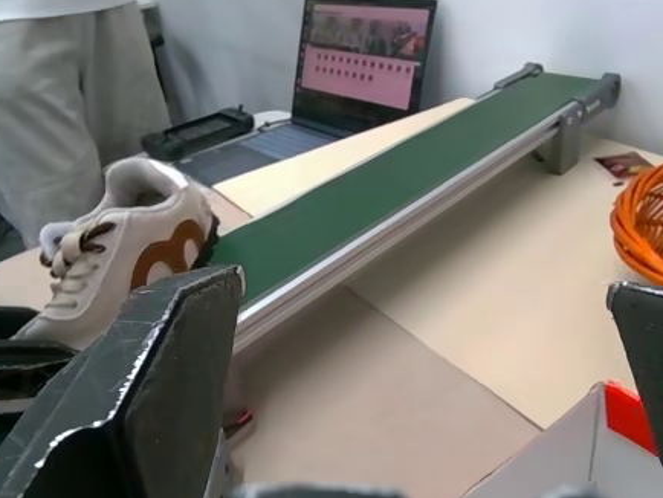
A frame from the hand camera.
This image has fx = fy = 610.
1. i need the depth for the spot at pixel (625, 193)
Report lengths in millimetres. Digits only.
411
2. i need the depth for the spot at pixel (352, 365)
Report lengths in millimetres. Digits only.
397
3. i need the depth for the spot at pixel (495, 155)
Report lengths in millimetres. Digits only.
500
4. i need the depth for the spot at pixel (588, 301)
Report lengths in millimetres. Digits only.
417
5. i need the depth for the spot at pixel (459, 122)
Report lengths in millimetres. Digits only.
573
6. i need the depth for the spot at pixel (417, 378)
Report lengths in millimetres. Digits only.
378
